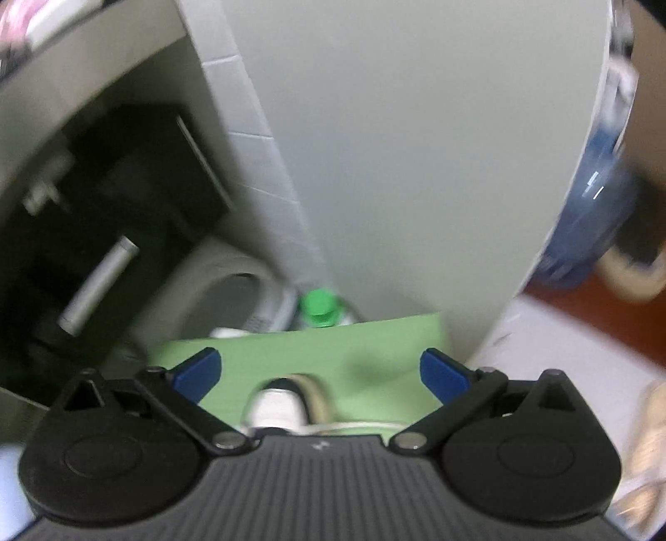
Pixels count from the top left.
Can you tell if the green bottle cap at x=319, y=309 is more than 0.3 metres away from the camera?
Yep
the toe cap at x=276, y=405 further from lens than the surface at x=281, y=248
Nope
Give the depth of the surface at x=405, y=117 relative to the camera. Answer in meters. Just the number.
0.191
